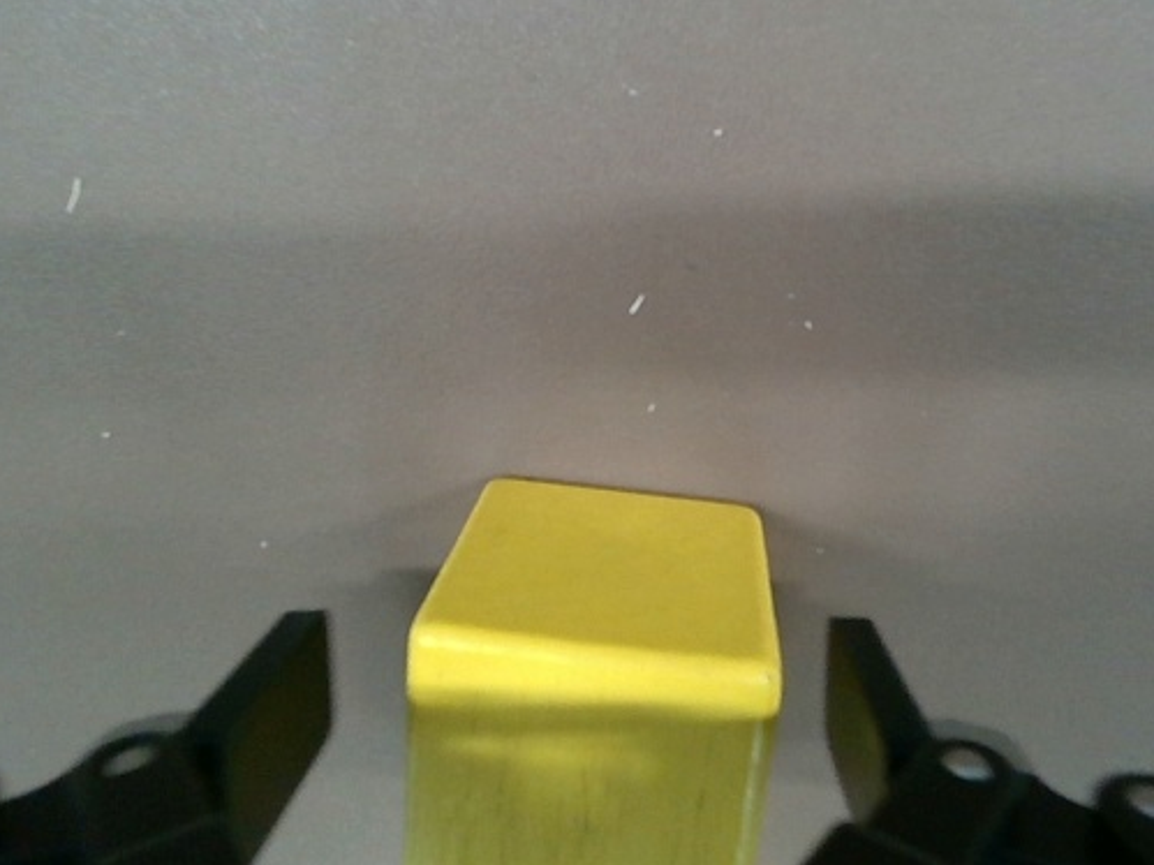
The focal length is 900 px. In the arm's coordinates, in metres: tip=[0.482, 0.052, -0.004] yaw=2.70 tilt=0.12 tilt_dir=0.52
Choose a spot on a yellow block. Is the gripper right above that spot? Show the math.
Yellow block: at (597, 644)
Going straight down, the gripper lands at: (587, 643)
Offset right in the image ≈ 0.008 m
Offset up in the image ≈ 0.026 m
Image right, in the arm's axes = (cos(yaw), sin(yaw)) = (cos(2.70), sin(2.70)) = (-0.904, 0.427)
Image up, in the arm's axes = (-sin(yaw), cos(yaw)) = (-0.427, -0.904)
Move = offset right × image right + offset up × image up = 0.008 × (-0.904, 0.427) + 0.026 × (-0.427, -0.904) = (-0.018, -0.020) m
Target = tip + move = (0.482, 0.052) + (-0.018, -0.020) = (0.464, 0.032) m
Distance to move = √((-0.018)² + (-0.020)²) = 0.027 m
Lined up (within 0.02 m)? 0.027 ≥ 0.02, so no
